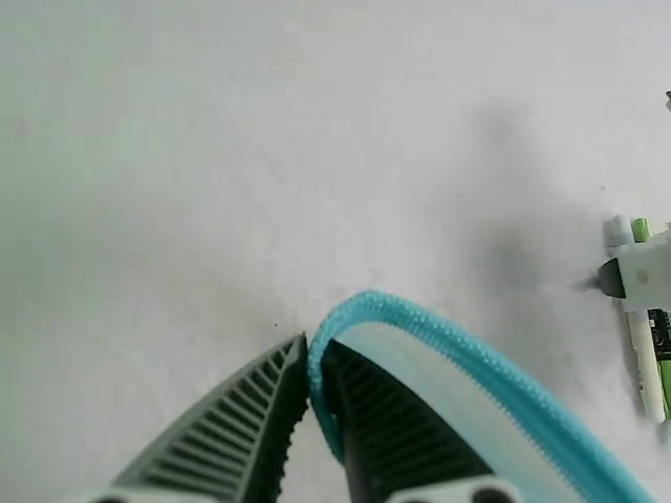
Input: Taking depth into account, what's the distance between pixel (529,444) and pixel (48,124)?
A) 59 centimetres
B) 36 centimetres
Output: B
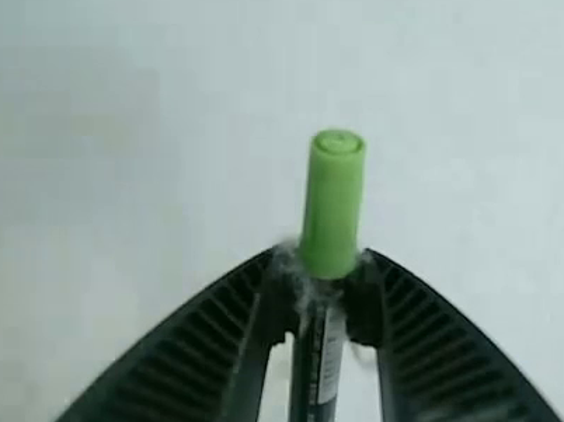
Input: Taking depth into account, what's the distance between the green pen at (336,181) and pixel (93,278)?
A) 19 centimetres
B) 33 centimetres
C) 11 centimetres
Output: A
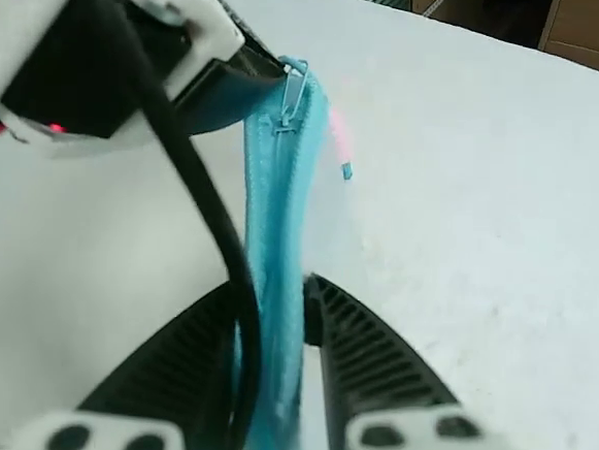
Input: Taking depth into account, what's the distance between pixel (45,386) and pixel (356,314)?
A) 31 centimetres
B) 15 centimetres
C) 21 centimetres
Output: A
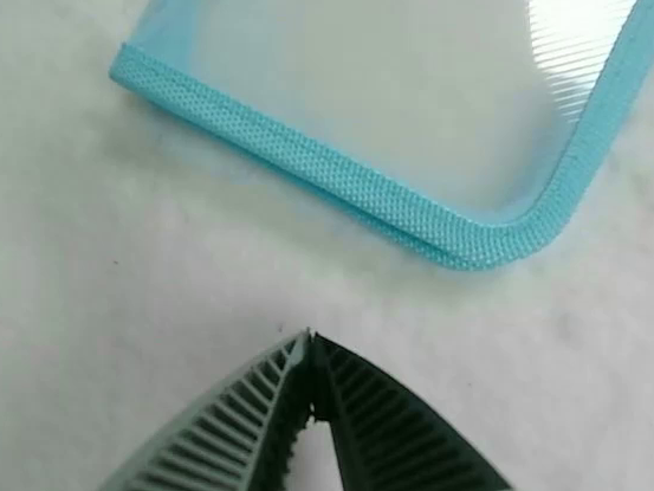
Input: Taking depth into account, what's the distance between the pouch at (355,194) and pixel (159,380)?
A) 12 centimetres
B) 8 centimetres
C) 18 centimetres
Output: B
